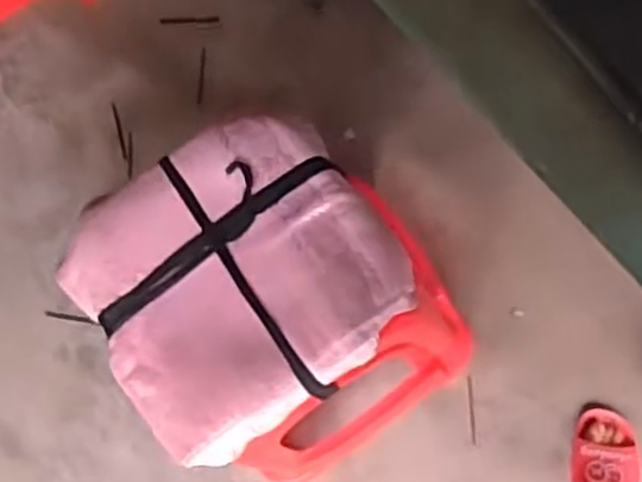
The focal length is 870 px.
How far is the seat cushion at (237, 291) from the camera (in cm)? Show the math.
Edges: (115, 382), (362, 193)
Physical size ≈ 33.1 cm
Size in pixels = √((362 − 115)² + (382 − 193)²) = 311 px
Distance = focal length × physical size / size in pixels = 870 × 33.1 / 311 = 92.6 cm
